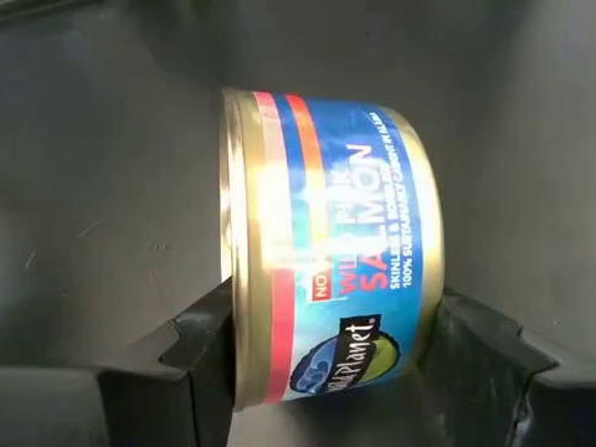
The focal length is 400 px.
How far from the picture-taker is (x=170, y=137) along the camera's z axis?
0.251m

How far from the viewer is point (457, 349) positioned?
0.079 m

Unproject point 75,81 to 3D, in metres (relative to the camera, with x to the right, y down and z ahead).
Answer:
(-0.176, -0.112, 0.311)

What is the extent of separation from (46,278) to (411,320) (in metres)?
0.199

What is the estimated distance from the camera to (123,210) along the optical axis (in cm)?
22.4

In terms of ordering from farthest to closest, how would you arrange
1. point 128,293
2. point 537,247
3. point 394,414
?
point 128,293 > point 537,247 > point 394,414

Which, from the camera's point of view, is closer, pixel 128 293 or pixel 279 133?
pixel 279 133

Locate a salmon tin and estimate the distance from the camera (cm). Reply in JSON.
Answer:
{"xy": [330, 236], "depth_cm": 7.8}

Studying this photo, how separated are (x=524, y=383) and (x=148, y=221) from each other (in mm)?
195

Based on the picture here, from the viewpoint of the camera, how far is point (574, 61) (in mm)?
219

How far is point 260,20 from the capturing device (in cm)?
30.7

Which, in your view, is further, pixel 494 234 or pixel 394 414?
pixel 494 234

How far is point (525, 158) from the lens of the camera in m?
0.191

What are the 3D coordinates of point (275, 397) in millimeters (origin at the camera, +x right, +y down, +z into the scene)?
(-5, 38, 86)

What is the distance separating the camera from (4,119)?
0.987 ft

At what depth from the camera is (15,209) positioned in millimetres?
242

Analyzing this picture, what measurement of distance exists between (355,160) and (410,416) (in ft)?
0.336

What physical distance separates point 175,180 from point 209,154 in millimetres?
25
